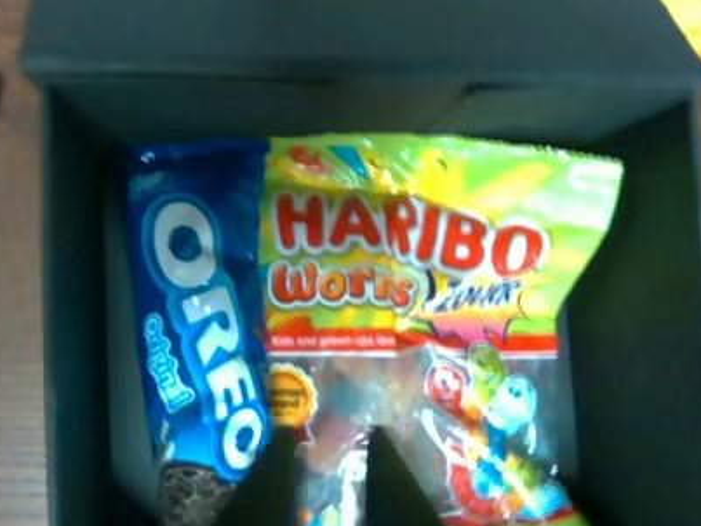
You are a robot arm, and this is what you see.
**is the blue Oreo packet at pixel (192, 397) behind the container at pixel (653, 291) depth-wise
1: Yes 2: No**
2

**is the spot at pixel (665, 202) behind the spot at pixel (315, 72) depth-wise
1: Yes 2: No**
1

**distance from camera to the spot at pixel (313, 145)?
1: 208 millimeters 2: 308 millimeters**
1

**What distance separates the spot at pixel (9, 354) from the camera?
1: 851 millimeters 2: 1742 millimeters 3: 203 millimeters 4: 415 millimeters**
3

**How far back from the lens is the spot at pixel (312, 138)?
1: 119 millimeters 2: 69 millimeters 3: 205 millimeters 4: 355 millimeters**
3

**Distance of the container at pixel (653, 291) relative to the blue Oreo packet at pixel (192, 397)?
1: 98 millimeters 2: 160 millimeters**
2

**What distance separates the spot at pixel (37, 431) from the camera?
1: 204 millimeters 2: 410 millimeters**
1

